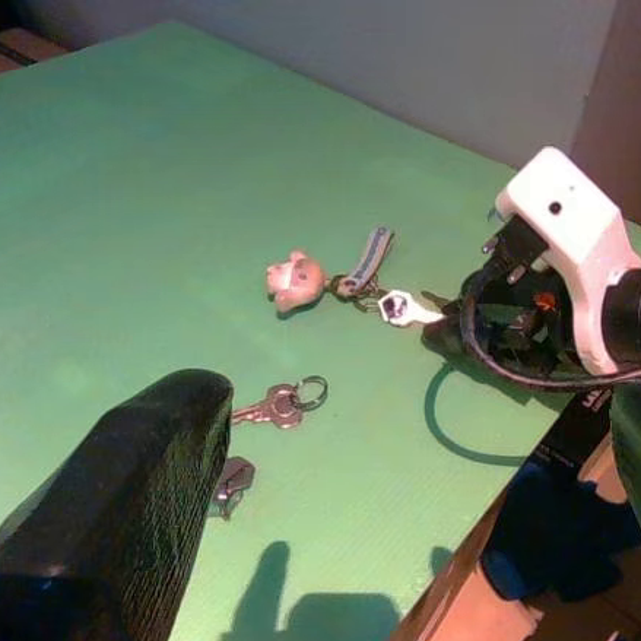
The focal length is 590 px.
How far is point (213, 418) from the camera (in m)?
0.090
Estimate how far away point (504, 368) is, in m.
0.263
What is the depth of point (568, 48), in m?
0.417
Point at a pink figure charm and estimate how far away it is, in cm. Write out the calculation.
Position in the image: (297, 281)
Endpoints: (269, 294), (320, 266)
Size in pixels = sqrt((320 - 269)**2 + (294 - 266)**2) = 58 px
True size ~ 3.7 cm
Depth = focal length * true size / size in pixels = 590 * 3.7 / 58 = 37.6 cm
